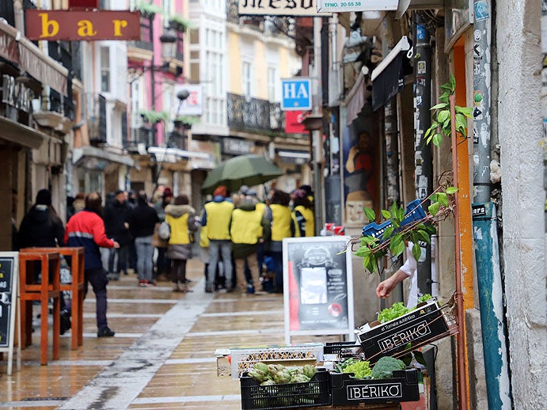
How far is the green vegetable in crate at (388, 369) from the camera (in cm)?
704.3
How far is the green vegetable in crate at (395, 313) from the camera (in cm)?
752.7
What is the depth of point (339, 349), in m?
7.824
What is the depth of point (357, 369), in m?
7.109
